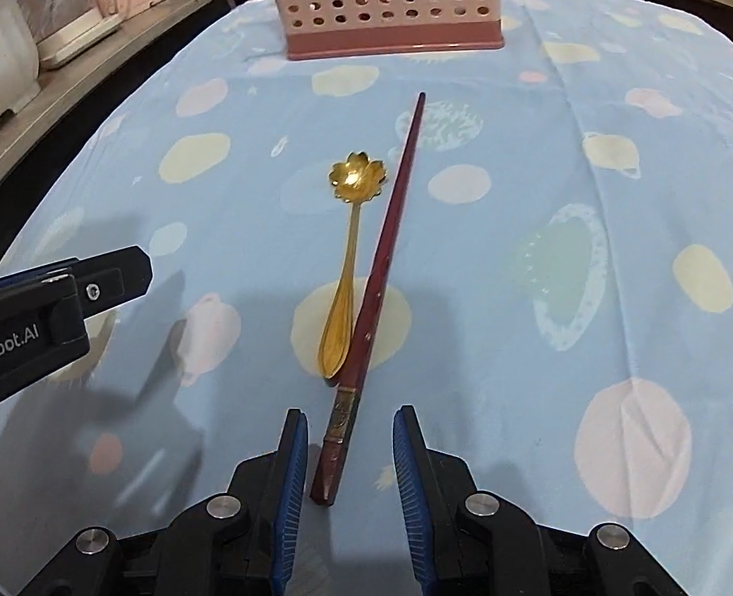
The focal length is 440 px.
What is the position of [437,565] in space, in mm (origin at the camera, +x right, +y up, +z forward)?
(13, -46, 65)

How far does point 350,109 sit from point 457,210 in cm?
11.6

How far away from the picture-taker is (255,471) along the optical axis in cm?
9.0

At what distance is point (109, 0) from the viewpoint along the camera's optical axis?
55.0cm

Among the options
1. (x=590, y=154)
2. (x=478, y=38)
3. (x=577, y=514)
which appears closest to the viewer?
(x=577, y=514)

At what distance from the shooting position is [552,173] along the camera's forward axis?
19.9cm

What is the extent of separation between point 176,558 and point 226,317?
13.0 cm

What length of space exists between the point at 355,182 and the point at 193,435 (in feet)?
0.441

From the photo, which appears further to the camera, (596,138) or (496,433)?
(596,138)

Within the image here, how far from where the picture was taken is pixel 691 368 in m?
0.130

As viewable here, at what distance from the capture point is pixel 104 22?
505 mm

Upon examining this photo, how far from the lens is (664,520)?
103 millimetres

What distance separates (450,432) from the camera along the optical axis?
136 millimetres

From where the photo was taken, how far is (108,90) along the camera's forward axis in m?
0.410

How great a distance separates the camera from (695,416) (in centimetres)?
12.0

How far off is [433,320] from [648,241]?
0.107 m

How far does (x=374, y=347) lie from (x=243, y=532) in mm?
95

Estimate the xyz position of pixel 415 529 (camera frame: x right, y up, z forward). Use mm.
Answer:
(10, -47, 79)

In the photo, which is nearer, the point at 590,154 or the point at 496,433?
the point at 496,433

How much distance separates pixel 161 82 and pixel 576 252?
0.404m

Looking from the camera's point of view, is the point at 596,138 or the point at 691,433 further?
the point at 596,138

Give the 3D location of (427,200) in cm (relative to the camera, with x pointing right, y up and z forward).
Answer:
(2.9, 4.6, 20.2)

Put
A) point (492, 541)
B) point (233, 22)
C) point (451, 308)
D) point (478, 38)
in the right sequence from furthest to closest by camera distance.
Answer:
point (233, 22) > point (478, 38) > point (451, 308) > point (492, 541)
